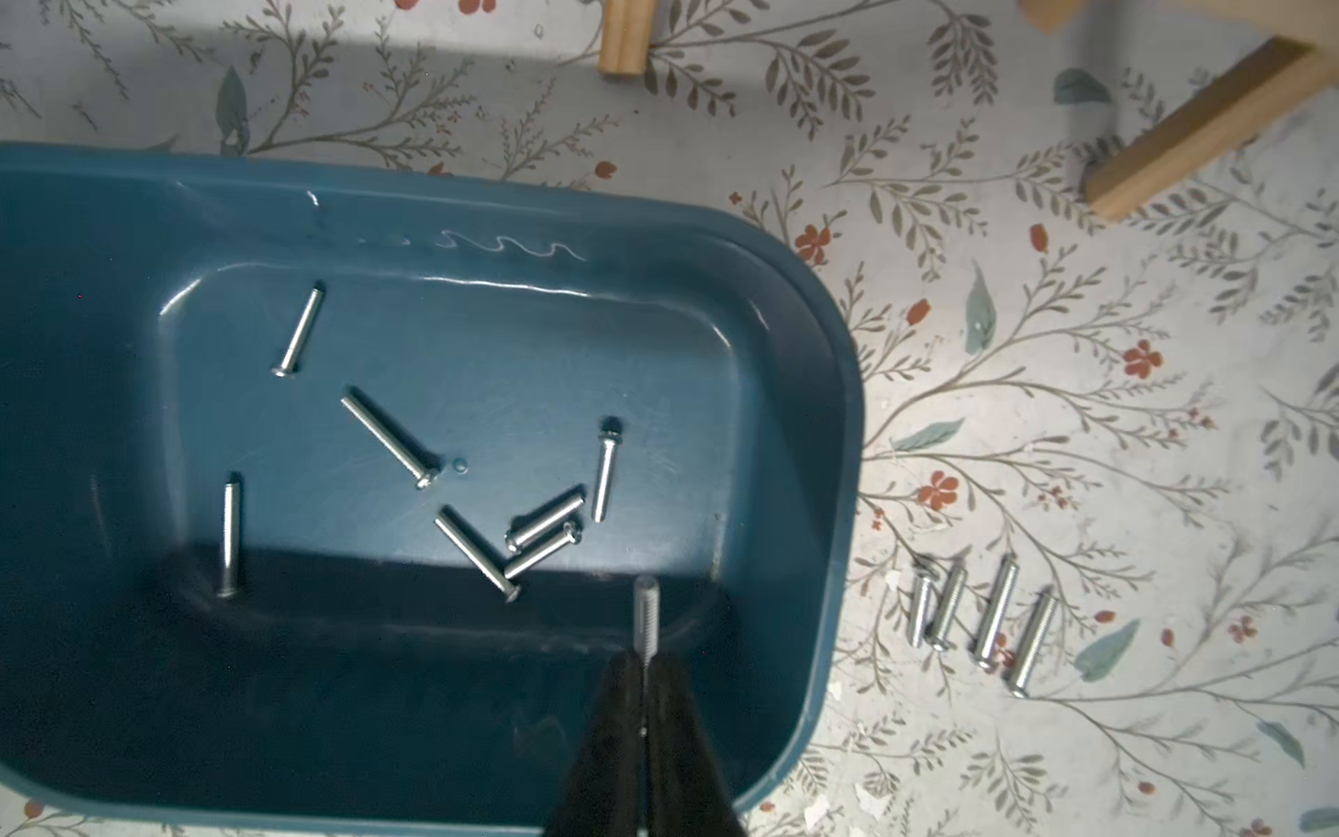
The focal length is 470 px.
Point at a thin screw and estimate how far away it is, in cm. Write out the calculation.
Location: (425, 475)
Edges: (341, 399), (430, 482)
Span in pixels = sqrt((430 - 341)^2 + (482 - 399)^2) = 122 px
Actual span: about 4.3 cm
Depth = focal length * actual span / span in pixels = 470 * 4.3 / 122 = 16.6 cm
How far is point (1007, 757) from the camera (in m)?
0.21
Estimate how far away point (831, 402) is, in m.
0.12
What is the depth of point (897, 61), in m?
0.17
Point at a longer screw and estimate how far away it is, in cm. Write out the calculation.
Location: (1029, 649)
Edges: (1015, 696), (1049, 588)
Span in pixels = sqrt((1049 - 1015)^2 + (696 - 588)^2) = 113 px
Actual span: about 4.6 cm
Depth = focal length * actual span / span in pixels = 470 * 4.6 / 113 = 19.1 cm
